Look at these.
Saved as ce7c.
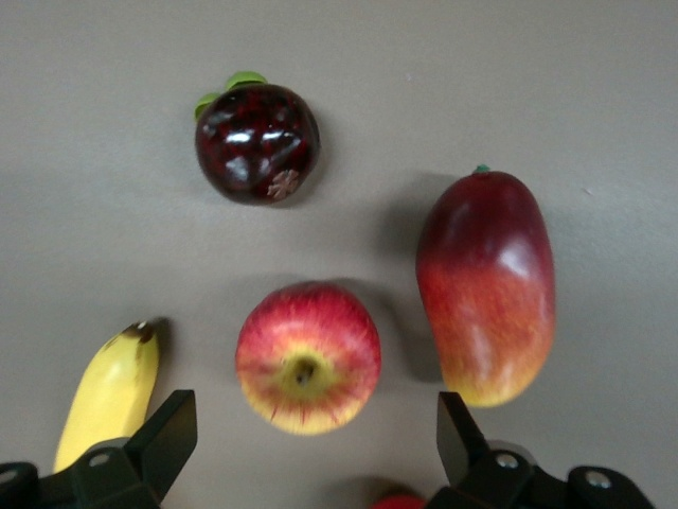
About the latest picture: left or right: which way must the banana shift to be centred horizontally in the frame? right
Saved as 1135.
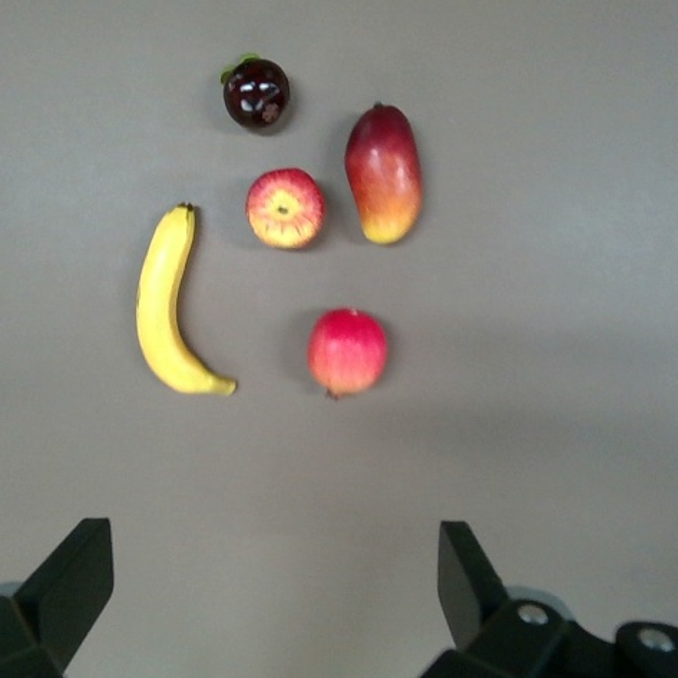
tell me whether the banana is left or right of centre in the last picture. left
